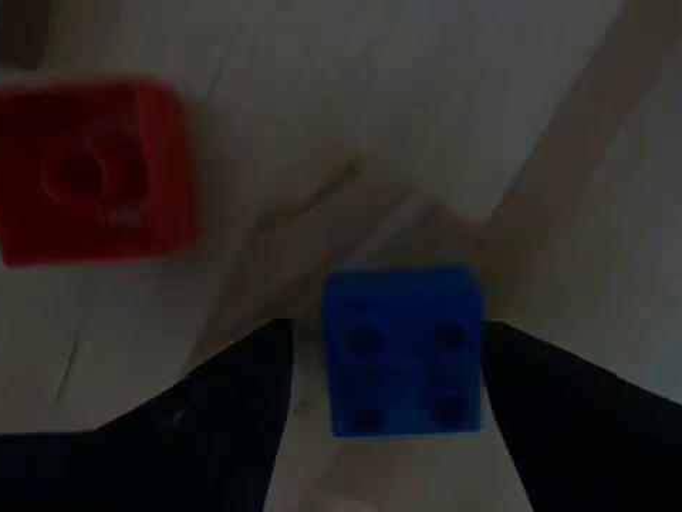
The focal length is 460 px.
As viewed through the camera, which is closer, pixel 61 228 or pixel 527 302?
pixel 61 228

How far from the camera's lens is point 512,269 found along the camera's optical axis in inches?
4.24

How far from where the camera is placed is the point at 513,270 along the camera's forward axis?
10.8 cm

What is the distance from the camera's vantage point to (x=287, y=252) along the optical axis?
10.8 centimetres

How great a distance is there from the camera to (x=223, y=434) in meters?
0.07

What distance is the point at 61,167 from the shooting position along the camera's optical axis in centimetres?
8.4

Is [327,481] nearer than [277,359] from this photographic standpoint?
No

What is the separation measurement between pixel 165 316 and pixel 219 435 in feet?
0.19

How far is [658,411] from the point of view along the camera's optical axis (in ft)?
0.21

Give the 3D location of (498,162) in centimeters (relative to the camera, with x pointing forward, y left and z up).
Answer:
(10.2, -3.5, 2.1)

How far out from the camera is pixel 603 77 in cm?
9.8

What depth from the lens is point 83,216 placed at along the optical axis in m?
0.09

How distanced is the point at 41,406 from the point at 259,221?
0.08 metres

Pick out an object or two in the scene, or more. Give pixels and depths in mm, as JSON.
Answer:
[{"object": "small blue square plastic brick", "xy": [401, 349], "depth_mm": 98}, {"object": "small red square plastic brick", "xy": [77, 169], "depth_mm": 86}]

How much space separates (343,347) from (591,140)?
2.79 inches

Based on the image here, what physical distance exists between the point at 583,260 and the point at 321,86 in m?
0.07

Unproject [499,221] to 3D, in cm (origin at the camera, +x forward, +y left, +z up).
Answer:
(10.5, -3.6, 0.8)
